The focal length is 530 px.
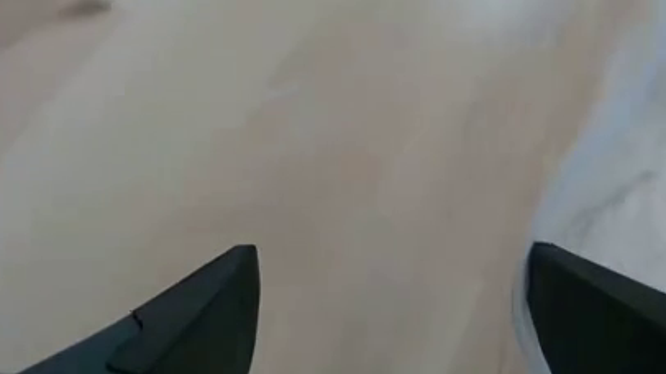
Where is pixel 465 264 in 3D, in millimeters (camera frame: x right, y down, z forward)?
(40, 24, 162)

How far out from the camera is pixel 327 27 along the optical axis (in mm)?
174

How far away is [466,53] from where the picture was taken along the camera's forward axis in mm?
186

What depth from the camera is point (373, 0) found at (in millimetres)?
182

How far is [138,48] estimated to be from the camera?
0.506ft

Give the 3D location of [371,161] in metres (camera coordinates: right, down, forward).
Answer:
(0.012, -0.008, 0.164)

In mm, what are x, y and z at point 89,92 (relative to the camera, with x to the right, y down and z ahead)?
(-67, -26, 146)

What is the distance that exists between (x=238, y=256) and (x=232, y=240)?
0.048m

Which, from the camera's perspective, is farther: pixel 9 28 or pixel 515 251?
pixel 515 251

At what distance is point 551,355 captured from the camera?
0.095 meters

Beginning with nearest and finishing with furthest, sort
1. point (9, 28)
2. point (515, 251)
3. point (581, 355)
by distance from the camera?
1. point (581, 355)
2. point (9, 28)
3. point (515, 251)

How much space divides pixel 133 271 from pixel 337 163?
0.211 ft

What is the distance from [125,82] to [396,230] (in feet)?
0.290

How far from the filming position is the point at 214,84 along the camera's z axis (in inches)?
6.19

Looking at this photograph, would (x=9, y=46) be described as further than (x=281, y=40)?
No

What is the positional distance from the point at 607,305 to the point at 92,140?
12.7 cm

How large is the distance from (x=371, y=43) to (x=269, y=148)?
5.2 centimetres

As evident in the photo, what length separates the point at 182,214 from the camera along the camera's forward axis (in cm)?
14.3

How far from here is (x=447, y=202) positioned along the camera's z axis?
16.6 centimetres

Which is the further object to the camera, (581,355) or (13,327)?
(13,327)

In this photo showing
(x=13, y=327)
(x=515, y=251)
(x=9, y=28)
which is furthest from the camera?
(x=515, y=251)

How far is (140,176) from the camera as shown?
0.471ft
